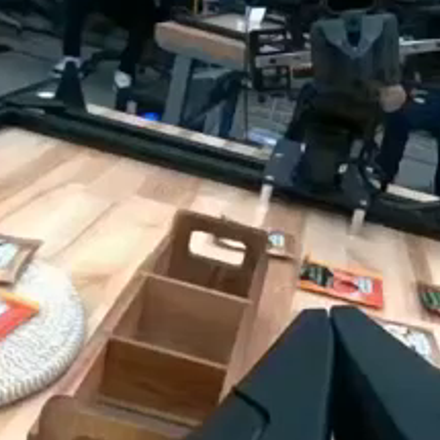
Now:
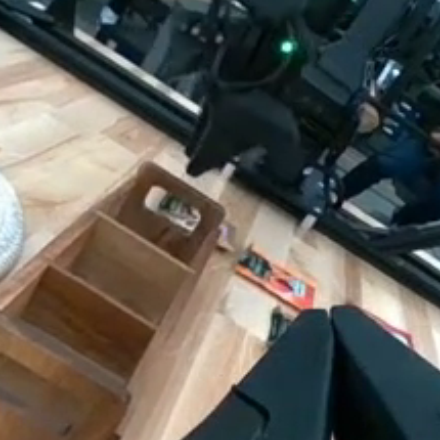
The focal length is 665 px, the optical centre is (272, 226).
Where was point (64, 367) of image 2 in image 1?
[143, 432]
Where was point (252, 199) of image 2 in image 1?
[297, 212]
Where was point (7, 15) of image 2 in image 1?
[20, 113]
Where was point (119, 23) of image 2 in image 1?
[134, 82]
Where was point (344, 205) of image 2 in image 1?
[389, 189]
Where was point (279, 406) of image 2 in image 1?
on the gripper
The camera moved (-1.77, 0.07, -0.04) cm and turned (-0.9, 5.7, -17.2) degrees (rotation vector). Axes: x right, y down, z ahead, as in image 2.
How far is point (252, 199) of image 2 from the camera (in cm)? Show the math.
In image 1: (297, 212)
Lens distortion: small
Corrected for the turn = (297, 212) rotated by (0.9, -5.7, 17.2) degrees = (236, 200)
Parallax in x = 236 − 252 = -16 px
Pixels from centre = 236 − 272 = -36 px
Depth = (focal length × move right − pixels from centre × move ahead) / parallax = (665 × (-1.77) − (-36) × (-0.04)) / (-16) = (-1177.05 − 1.44) / (-16) = -1178.49 / (-16) = 73.7 cm
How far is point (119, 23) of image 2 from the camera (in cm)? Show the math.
In image 1: (134, 82)
Lens distortion: small
Corrected for the turn = (134, 82) rotated by (0.9, -5.7, 17.2) degrees = (116, 22)
Parallax in x = 116 − 119 = -3 px, too small to triangulate
Depth by eye ≈ 320.5 cm
